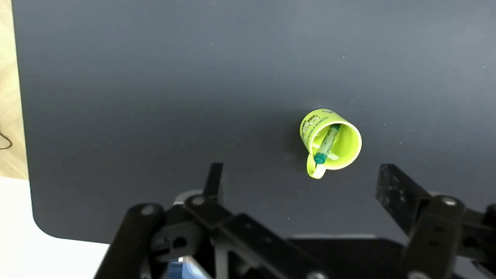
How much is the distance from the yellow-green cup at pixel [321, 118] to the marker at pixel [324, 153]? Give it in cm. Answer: Somewhere around 6.3 cm.
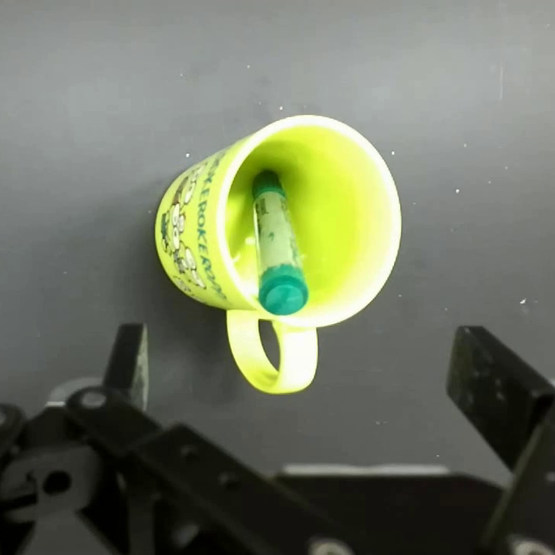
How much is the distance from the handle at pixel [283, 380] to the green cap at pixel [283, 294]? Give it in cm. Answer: Somewhere around 5.7 cm.
